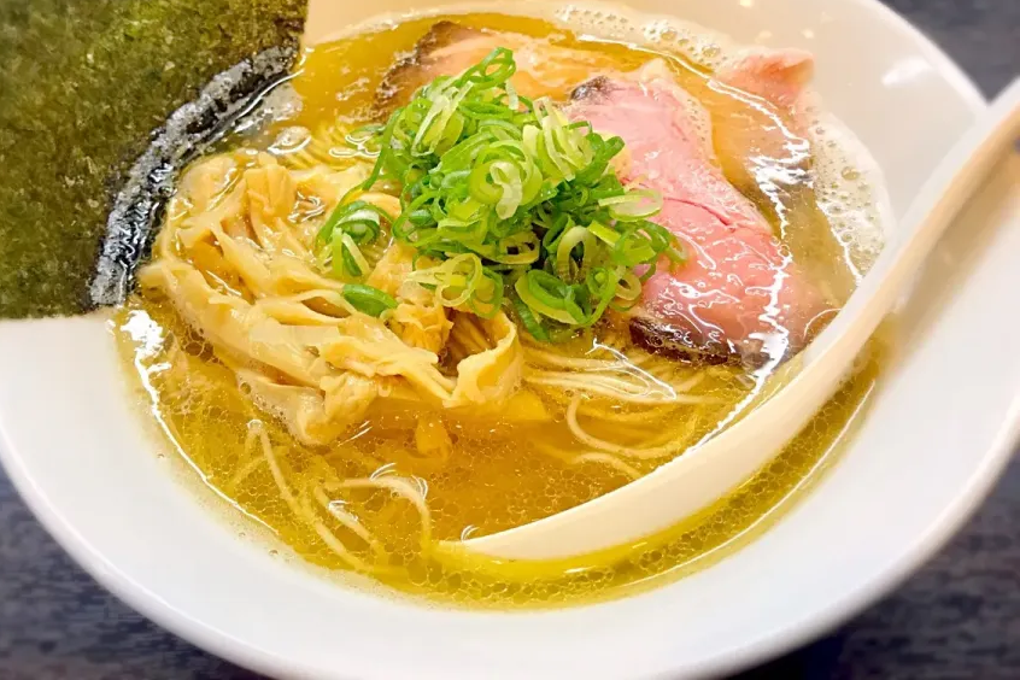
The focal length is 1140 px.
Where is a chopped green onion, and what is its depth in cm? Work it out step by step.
Pixel: (502, 206)
Opposite edges: (350, 141), (679, 261)
Size in the image = √((679 - 350)² + (261 - 141)²) = 350 px
Actual size ≈ 7.4 cm
Distance = focal length × actual size / size in the image = 1140 × 7.4 / 350 = 24.1 cm
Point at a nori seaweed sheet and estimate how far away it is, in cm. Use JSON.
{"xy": [51, 68], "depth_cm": 23.1}
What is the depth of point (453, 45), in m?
0.303
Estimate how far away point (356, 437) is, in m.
0.234
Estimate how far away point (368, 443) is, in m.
0.233
